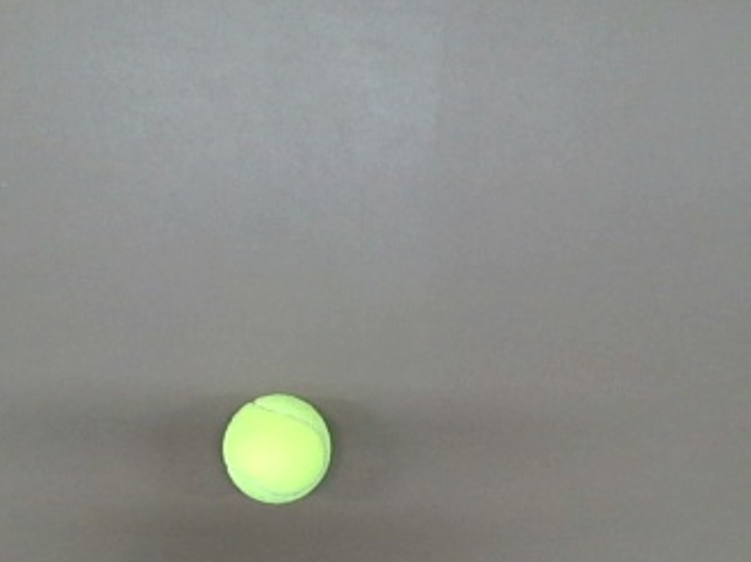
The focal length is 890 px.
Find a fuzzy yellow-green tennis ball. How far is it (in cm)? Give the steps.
Pixel: (276, 437)
Opposite edges: (276, 394), (276, 503)
Span in pixels = 503 − 394 = 109 px
True span ≈ 6.3 cm
Distance from the camera = focal length × true span ÷ span in pixels = 890 × 6.3 ÷ 109 = 51.4 cm
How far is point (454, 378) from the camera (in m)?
0.56
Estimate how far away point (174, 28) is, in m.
0.53
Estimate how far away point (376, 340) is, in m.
0.56
